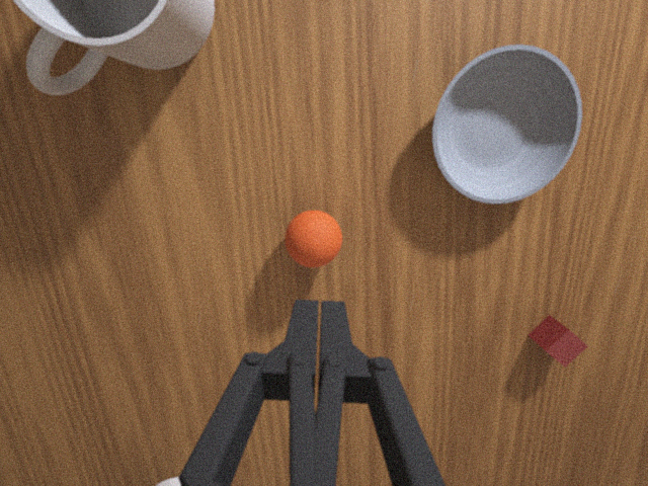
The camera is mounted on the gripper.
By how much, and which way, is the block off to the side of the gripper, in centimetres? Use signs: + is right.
19.6
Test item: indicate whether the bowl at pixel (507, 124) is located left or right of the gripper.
right
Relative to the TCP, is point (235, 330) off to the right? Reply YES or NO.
NO.
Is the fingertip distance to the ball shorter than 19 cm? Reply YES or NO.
YES.
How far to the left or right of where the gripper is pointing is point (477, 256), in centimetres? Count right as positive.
12.9
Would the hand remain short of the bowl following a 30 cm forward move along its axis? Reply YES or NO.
NO.
